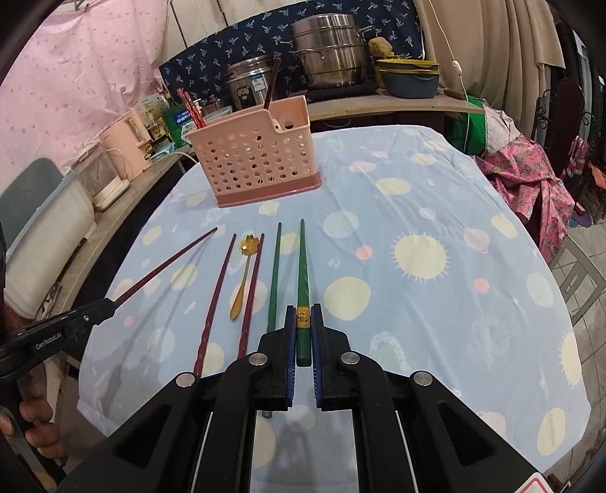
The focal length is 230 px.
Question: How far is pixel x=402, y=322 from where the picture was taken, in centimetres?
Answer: About 19 centimeters.

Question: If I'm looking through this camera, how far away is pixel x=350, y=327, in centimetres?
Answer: About 20 centimeters.

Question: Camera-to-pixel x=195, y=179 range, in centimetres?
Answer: About 53 centimeters.

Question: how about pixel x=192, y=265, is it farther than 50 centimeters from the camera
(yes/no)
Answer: No.

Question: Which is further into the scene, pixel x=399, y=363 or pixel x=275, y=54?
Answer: Pixel x=275, y=54.

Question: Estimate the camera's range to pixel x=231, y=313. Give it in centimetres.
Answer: About 24 centimeters.

